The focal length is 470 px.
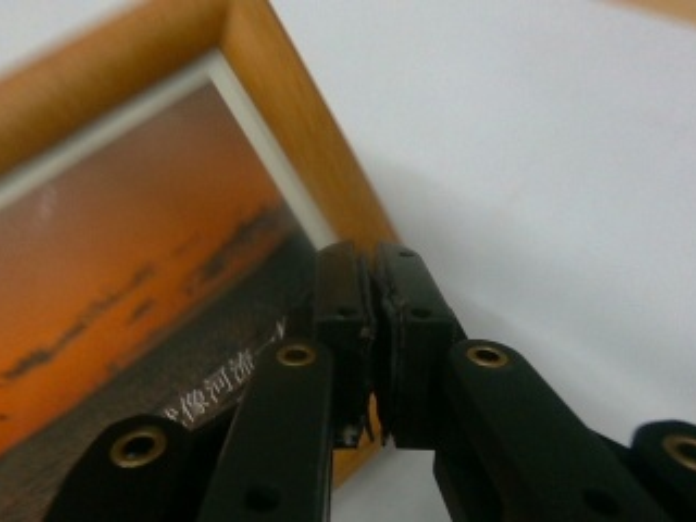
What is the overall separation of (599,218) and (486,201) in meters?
0.04

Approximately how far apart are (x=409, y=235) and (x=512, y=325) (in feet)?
0.16

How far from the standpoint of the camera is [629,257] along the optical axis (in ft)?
0.57

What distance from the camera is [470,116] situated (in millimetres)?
205

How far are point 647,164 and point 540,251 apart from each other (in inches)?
2.38

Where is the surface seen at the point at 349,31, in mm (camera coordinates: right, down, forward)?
(0, -113, 233)

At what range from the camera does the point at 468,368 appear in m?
0.07

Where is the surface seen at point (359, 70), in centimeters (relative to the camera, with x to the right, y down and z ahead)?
(0.5, -8.8, 22.0)

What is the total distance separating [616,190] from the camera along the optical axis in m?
0.19

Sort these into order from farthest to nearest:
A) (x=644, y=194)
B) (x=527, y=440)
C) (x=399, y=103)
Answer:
1. (x=399, y=103)
2. (x=644, y=194)
3. (x=527, y=440)

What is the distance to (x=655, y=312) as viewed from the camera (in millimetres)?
163

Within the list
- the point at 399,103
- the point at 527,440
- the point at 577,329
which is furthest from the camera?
the point at 399,103

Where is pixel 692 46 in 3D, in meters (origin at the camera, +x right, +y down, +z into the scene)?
(0.153, -0.096, 0.220)

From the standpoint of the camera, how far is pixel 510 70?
217 millimetres

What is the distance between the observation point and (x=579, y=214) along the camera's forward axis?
182 millimetres

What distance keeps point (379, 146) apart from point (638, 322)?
113 mm

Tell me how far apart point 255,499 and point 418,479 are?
10.6cm

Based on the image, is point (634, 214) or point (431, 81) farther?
point (431, 81)

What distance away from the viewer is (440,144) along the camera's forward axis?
19.9 centimetres

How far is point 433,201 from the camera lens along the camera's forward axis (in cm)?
18.6

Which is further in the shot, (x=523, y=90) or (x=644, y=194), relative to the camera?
(x=523, y=90)

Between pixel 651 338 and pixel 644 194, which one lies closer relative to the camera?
pixel 651 338
